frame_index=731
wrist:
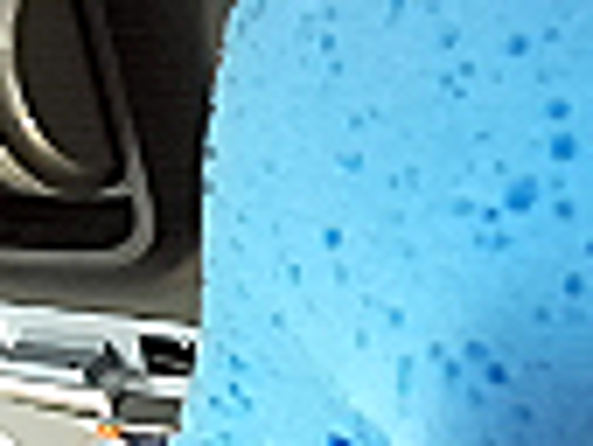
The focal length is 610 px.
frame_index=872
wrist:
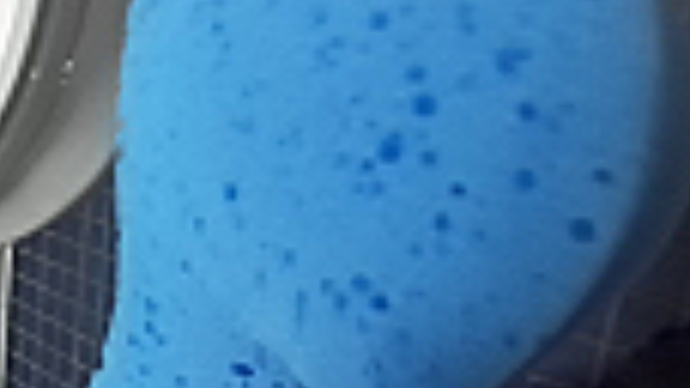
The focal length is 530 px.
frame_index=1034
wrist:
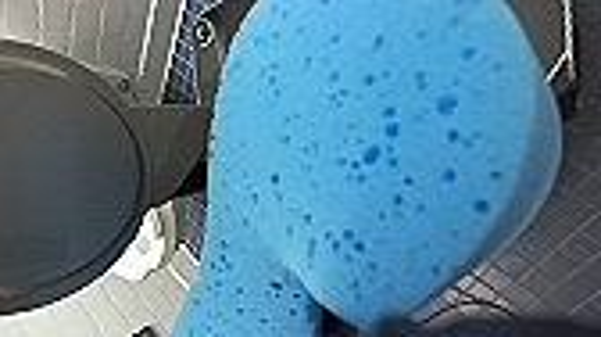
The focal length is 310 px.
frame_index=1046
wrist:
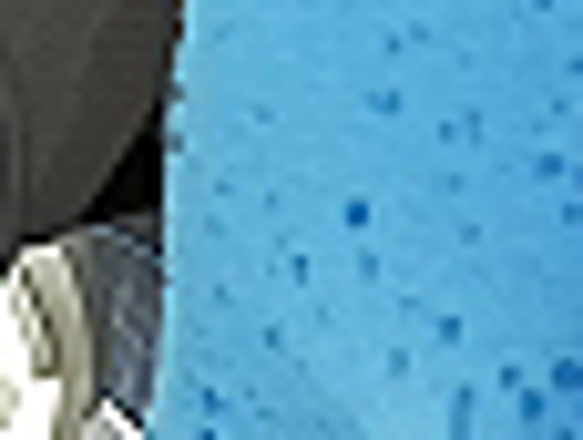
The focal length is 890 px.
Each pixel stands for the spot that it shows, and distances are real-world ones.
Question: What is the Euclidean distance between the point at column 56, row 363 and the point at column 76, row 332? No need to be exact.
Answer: The segment joining the point at column 56, row 363 and the point at column 76, row 332 has a length of 1 inch.

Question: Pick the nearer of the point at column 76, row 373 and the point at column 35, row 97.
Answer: Weighing the point at column 76, row 373 against the point at column 35, row 97 for camera distance, the nearer is the point at column 35, row 97.

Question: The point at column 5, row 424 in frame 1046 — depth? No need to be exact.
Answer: The point at column 5, row 424 in frame 1046 appears at a camera distance of 31 inches.

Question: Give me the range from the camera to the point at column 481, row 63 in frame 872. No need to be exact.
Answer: Looking through the camera, the point at column 481, row 63 in frame 872 is about 3 inches away.

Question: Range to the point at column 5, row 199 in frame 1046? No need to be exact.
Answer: The point at column 5, row 199 in frame 1046 lies at roughly 8 inches from the camera.

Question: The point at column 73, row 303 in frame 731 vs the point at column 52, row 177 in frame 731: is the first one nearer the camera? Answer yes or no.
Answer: No.

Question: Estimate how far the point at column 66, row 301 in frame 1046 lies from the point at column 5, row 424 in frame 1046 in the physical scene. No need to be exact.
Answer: The Euclidean distance from the point at column 5, row 424 in frame 1046 to the point at column 66, row 301 in frame 1046 measures 5 inches.

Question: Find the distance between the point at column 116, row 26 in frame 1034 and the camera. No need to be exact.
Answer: The camera is separated from the point at column 116, row 26 in frame 1034 by 42 inches.

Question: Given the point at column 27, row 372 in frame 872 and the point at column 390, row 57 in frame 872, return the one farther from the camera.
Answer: Of the point at column 27, row 372 in frame 872 and the point at column 390, row 57 in frame 872, the more remote from the camera is the point at column 27, row 372 in frame 872.

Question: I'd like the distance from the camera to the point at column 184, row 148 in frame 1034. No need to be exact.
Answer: Measured from the camera, the point at column 184, row 148 in frame 1034 is 10 inches away.

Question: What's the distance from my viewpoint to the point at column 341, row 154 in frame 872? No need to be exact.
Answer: The point at column 341, row 154 in frame 872 has a depth from the camera of 3 inches.

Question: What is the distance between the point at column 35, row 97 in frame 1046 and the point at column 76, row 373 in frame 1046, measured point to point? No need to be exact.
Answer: Measured in 3D, the distance from the point at column 35, row 97 in frame 1046 to the point at column 76, row 373 in frame 1046 is 22 inches.

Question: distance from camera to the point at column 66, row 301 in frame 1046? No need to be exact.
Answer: In camera coordinates, the point at column 66, row 301 in frame 1046 has a depth of 29 inches.

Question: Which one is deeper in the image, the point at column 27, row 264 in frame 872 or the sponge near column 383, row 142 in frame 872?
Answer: When the sponge near column 383, row 142 in frame 872 and the point at column 27, row 264 in frame 872 are compared by camera distance, the farther is the point at column 27, row 264 in frame 872.

